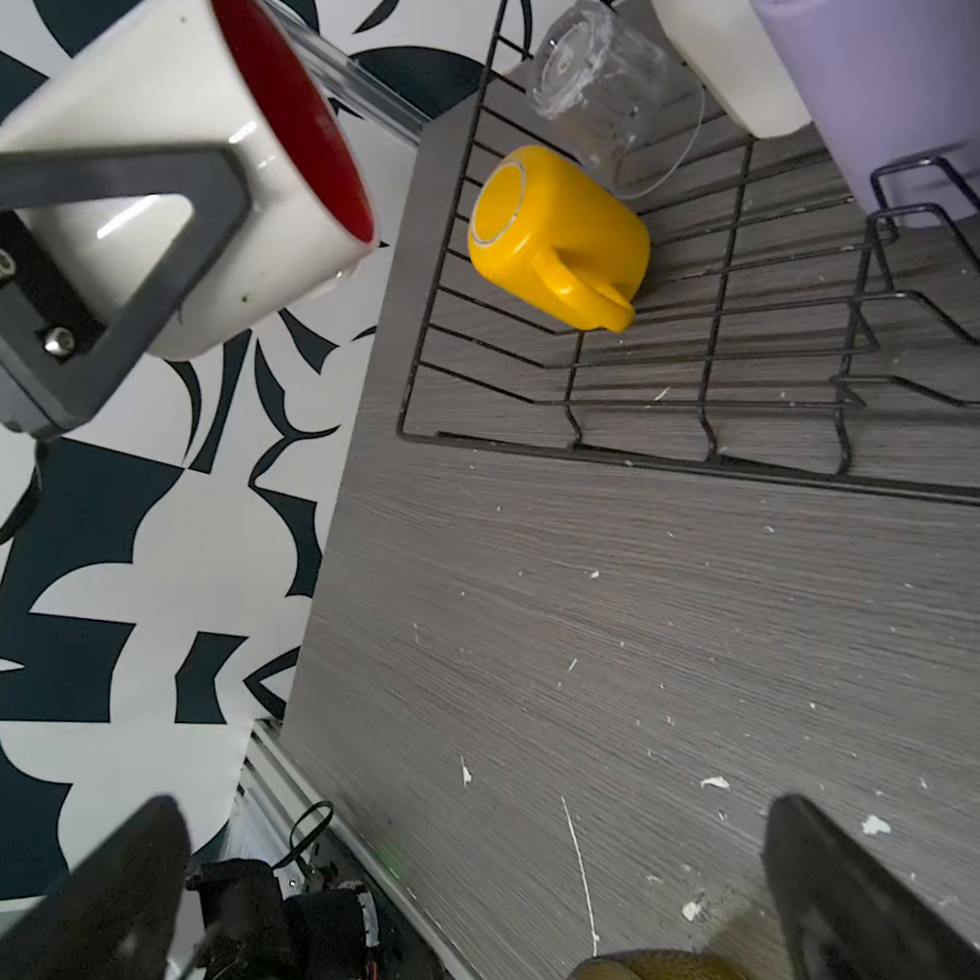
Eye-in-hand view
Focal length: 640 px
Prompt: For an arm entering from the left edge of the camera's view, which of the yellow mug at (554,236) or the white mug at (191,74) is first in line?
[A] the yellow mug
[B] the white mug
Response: B

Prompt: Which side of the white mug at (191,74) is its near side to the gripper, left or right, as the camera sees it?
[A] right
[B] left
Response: A

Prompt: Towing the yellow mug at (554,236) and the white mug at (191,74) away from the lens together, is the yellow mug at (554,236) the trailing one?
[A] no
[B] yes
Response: A

